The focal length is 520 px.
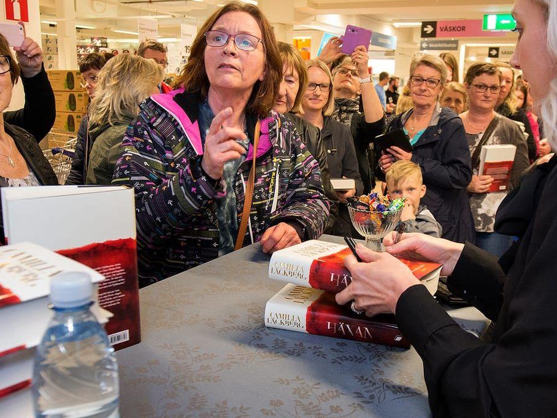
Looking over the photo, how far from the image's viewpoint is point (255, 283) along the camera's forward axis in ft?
4.58

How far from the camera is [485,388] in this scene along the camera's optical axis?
792 millimetres

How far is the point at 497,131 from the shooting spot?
3.57 meters

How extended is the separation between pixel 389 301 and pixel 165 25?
2024cm

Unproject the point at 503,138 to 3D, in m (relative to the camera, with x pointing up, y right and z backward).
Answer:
(0.49, 1.59, -3.56)

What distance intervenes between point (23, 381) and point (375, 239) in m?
0.97

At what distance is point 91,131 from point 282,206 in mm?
1644

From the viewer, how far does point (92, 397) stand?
1.96 ft

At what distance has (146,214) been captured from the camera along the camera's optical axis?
1584 millimetres

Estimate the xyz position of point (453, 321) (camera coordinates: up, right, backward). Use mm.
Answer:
(-199, 311, -921)

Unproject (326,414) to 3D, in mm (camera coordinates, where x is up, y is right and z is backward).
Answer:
(-321, 76, -835)

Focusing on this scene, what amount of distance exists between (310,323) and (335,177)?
2475 mm

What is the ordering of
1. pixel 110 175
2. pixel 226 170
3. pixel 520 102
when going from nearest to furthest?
pixel 226 170 < pixel 110 175 < pixel 520 102

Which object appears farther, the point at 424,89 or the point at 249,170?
the point at 424,89

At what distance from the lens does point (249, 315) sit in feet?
3.94

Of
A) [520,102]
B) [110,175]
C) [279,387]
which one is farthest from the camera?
[520,102]

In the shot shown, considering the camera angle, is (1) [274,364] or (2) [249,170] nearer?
(1) [274,364]

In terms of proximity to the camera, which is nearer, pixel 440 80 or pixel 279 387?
pixel 279 387

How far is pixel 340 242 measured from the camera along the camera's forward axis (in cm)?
179

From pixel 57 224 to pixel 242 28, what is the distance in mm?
1176

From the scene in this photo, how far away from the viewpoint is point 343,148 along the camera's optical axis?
3573 millimetres

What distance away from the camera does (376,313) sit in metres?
1.04

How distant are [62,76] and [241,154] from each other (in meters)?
5.83
